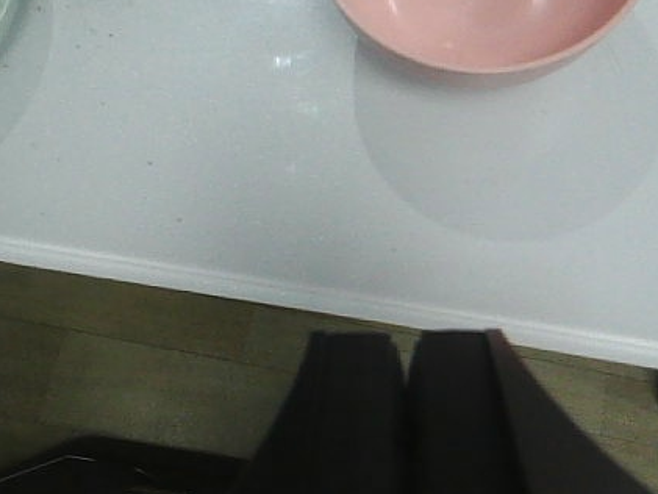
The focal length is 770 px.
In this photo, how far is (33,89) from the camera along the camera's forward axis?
0.351 meters

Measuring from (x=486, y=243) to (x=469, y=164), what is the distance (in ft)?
0.116

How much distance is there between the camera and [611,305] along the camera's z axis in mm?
307

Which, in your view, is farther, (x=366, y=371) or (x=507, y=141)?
(x=507, y=141)

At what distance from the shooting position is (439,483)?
8.3 centimetres

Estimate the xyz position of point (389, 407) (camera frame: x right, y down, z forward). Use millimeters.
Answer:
(7, 19, 93)

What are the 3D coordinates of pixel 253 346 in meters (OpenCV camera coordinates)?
(-0.104, 0.138, 1.107)

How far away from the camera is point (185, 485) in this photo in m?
0.983

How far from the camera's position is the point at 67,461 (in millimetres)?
1016

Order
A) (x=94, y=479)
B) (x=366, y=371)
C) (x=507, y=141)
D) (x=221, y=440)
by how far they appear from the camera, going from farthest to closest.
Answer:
(x=221, y=440), (x=94, y=479), (x=507, y=141), (x=366, y=371)

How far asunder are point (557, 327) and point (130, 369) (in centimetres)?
89.7

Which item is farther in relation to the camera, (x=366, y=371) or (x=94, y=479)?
(x=94, y=479)

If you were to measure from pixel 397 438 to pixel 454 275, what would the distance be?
9.14 inches

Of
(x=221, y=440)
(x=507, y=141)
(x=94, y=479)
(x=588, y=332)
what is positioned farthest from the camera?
(x=221, y=440)

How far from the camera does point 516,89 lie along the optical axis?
0.333 metres

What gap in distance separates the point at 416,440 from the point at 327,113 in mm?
262

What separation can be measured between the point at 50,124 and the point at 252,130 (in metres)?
0.088

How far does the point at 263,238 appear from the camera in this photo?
32.8 cm

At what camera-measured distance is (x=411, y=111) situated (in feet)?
1.102

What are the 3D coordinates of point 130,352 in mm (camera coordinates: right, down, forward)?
(-274, 145, 1121)

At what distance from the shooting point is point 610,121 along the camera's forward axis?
0.325 meters

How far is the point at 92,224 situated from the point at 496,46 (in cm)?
19.3
